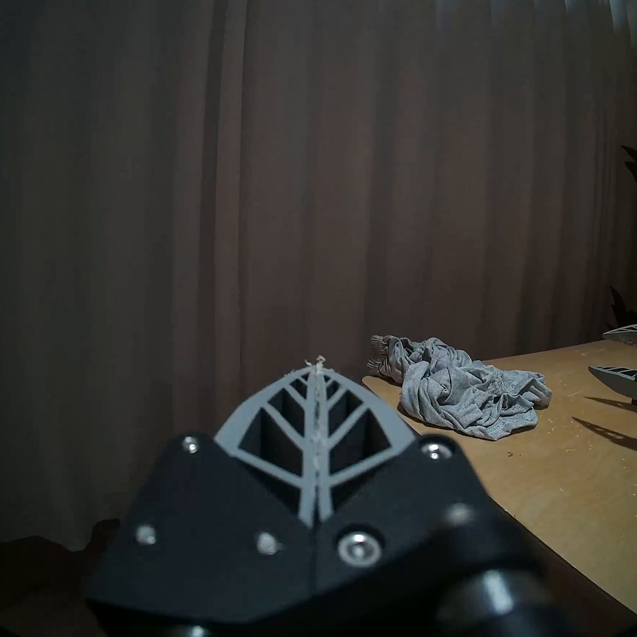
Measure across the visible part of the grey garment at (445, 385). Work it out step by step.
True span ≈ 22.7 cm
Opposite edges: (371, 360), (536, 416)
Apparent span = √((536 - 371)² + (416 - 360)²) = 174 px
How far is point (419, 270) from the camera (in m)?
1.19
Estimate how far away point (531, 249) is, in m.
1.29
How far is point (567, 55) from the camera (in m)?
1.26
